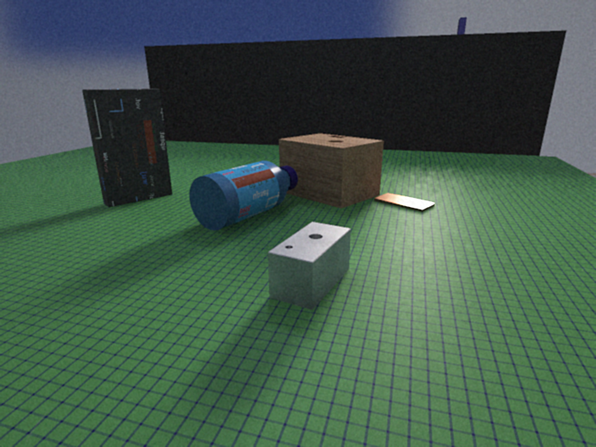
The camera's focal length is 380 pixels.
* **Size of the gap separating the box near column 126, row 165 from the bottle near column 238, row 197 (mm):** 109
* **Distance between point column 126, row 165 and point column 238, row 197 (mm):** 174
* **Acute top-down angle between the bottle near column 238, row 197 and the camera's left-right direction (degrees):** 55
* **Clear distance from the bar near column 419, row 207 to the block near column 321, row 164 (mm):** 10
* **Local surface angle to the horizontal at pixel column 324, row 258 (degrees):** 89
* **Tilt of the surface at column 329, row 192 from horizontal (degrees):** 90
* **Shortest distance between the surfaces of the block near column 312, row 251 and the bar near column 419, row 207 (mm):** 168
